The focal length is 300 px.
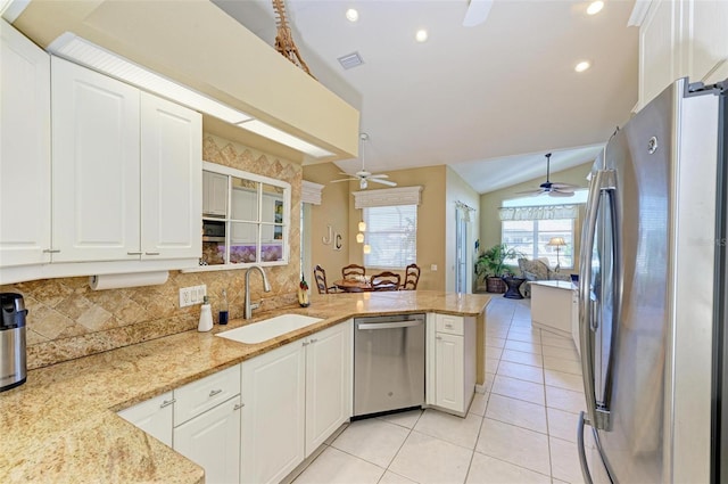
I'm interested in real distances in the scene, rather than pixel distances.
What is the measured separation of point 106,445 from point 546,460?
98.9 inches

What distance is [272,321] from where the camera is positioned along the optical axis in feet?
7.40

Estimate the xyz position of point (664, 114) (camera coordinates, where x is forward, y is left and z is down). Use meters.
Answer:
(0.76, -0.76, -0.32)

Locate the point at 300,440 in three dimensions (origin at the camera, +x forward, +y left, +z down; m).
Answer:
(1.87, 0.40, 1.24)

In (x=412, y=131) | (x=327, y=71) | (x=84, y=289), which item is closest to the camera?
(x=84, y=289)

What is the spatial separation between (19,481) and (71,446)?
0.12 m

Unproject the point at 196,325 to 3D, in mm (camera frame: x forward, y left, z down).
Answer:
(1973, 1111, 550)

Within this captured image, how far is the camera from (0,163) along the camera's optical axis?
97cm

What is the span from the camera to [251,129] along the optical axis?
190 centimetres

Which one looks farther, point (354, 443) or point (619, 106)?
point (619, 106)

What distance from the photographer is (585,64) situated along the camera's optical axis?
10.0 feet

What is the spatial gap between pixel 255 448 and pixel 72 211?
55.4 inches

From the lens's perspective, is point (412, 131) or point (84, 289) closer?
point (84, 289)

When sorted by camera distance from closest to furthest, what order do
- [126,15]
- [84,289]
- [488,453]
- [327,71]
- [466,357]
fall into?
[126,15], [84,289], [488,453], [466,357], [327,71]

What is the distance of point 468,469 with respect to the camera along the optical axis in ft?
6.44

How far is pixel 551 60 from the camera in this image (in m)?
3.03

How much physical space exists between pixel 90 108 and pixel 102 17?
377 mm

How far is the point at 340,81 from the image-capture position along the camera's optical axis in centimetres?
336

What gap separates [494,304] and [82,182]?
7.82 metres

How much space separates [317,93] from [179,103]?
86 centimetres

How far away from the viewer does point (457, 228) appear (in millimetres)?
6711

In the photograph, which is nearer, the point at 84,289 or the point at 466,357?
the point at 84,289

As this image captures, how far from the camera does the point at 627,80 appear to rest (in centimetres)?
324
